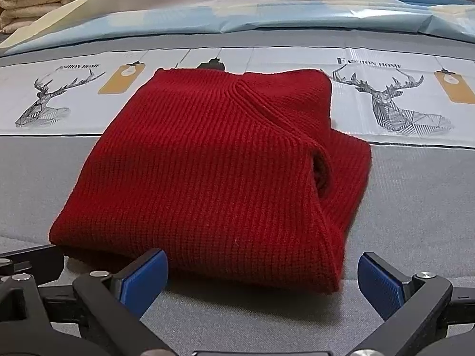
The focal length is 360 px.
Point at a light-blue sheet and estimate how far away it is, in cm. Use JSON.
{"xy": [153, 5], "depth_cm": 89.6}
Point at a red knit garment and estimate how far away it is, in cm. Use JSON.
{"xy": [231, 173], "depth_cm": 29.8}
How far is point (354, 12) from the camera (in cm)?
79.7
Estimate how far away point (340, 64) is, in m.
0.628
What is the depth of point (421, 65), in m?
0.626
